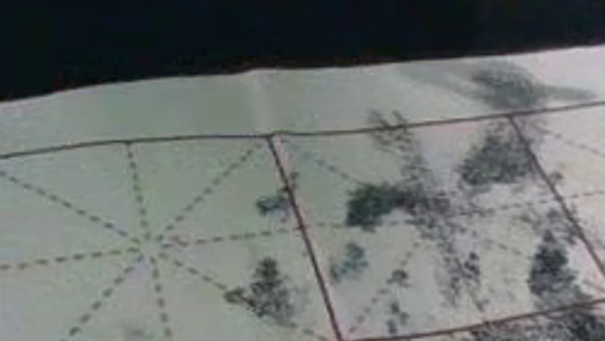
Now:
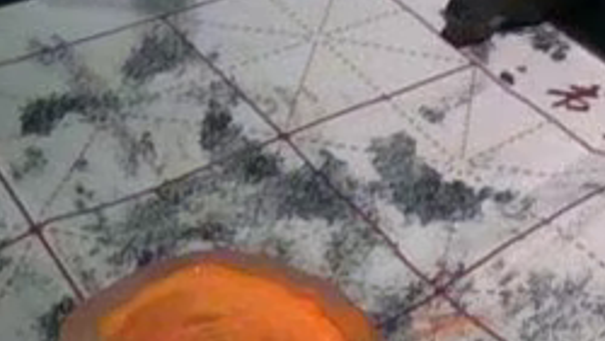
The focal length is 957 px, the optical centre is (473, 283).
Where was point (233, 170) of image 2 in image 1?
[559, 327]
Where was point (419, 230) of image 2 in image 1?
out of view
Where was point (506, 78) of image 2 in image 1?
out of view
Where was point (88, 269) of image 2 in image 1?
out of view
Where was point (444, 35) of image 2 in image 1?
out of view
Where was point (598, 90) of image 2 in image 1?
out of view
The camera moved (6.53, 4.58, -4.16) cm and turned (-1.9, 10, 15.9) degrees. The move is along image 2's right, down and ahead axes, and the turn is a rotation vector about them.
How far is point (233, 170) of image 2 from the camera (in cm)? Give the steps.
Match in image 1: (559, 327)
Lens distortion: small
Without the rotation = (559, 327) rotated by (1.9, -10, -15.9) degrees = (398, 293)
Shift in x = 398 − 233 = 165 px
Pixels from centre = 398 − 473 = -75 px
Depth = (focal length × move right − pixels from centre × move ahead) / shift = (957 × 6.53 − (-75) × (-4.16)) / 165 = (6249.21 − 312) / 165 = 5937.21 / 165 = 36.0 cm
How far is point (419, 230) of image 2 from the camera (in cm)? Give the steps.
Match in image 1: out of view, so can't triangulate
Depth by eye ≈ 34.7 cm
